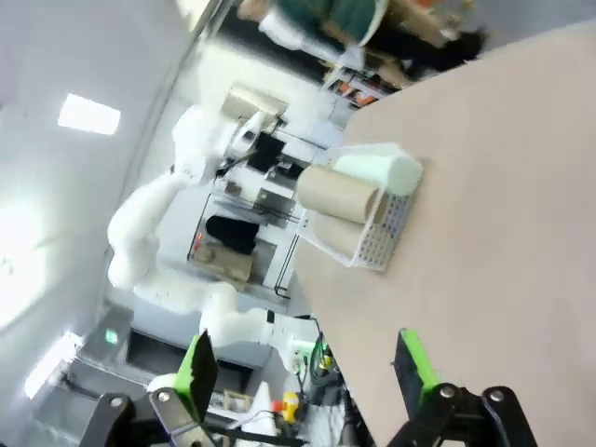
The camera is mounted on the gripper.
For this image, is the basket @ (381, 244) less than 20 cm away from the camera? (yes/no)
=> no
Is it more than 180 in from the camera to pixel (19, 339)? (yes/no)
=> no
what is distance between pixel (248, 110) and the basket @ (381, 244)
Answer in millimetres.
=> Around 3784 mm, point to point.
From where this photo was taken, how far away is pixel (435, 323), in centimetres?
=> Estimated at 38.3 cm.
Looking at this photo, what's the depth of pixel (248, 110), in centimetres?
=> Roughly 391.0 cm.
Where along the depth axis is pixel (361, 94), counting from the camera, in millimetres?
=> 3147 mm, roughly.
